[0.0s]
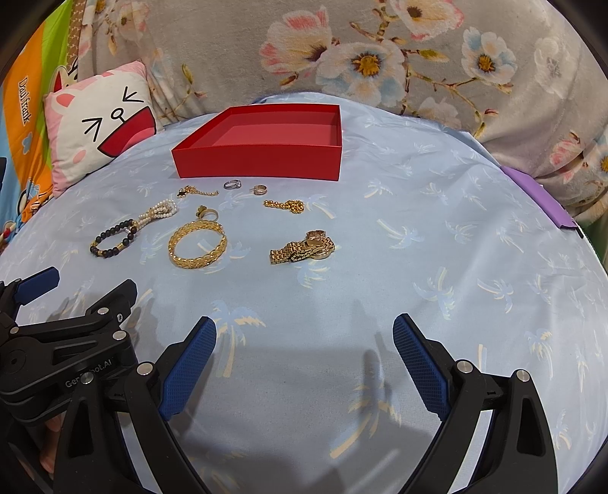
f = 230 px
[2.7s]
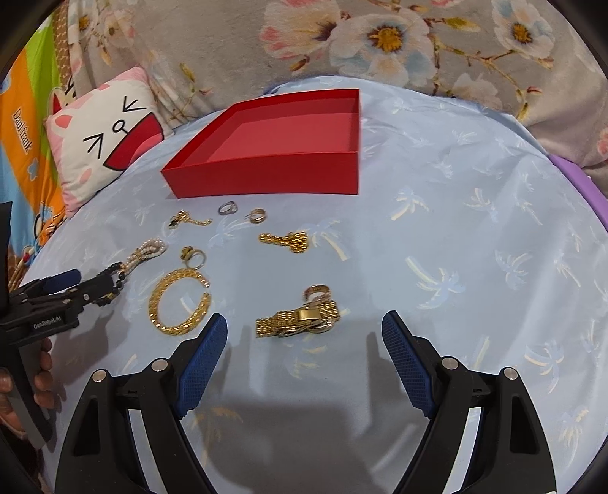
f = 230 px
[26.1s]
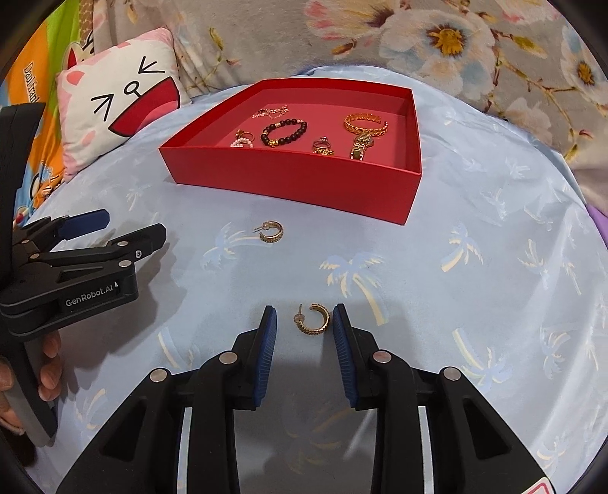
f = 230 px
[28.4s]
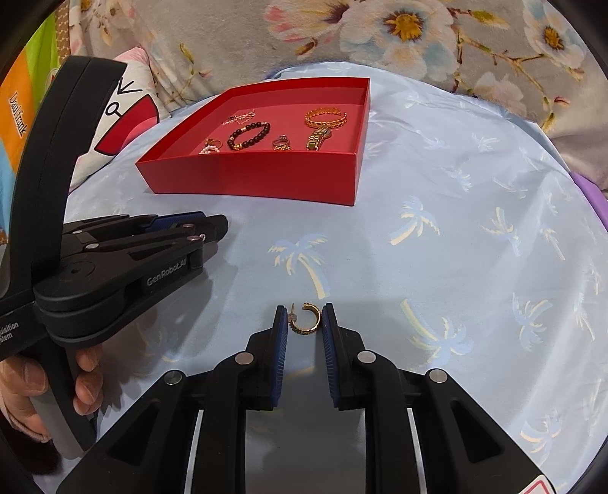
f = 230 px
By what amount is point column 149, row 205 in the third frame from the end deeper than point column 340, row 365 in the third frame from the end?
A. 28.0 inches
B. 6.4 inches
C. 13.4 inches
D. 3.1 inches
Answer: B. 6.4 inches
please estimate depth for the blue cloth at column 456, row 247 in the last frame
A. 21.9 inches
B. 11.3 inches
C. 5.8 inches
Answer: C. 5.8 inches
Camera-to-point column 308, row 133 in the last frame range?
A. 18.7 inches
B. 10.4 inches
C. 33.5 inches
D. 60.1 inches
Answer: B. 10.4 inches
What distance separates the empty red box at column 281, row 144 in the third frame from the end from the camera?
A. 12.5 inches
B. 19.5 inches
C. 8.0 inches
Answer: A. 12.5 inches
